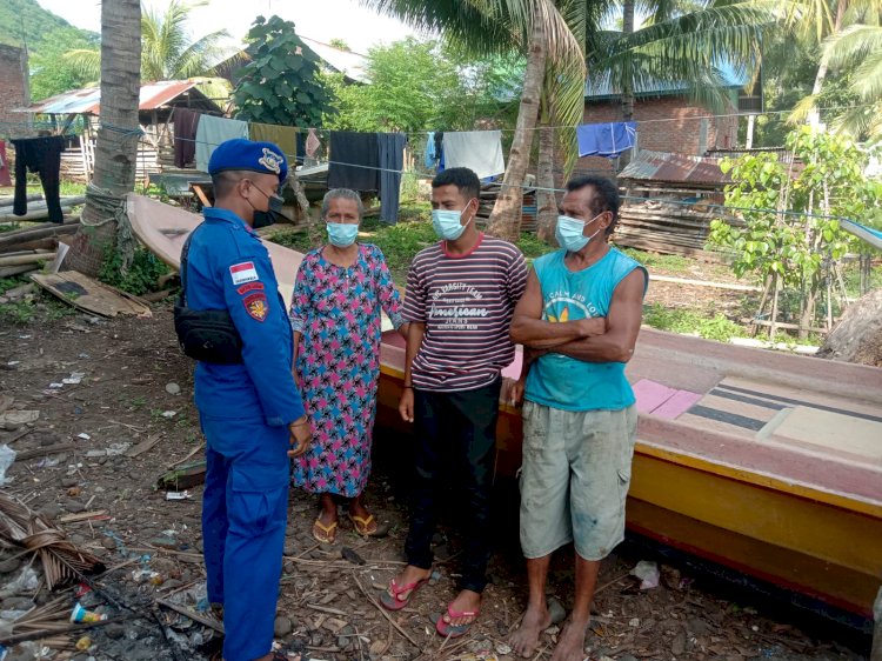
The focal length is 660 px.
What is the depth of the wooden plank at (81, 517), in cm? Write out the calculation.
Opposite edges: (59, 519), (108, 514)
Physical span: about 24.0 cm
Span in the image = sqrt((108 - 59)^2 + (519 - 514)^2) = 49 px
Distance from the camera = focal length * physical span / span in the image = 660 * 24.0 / 49 = 323.3 cm
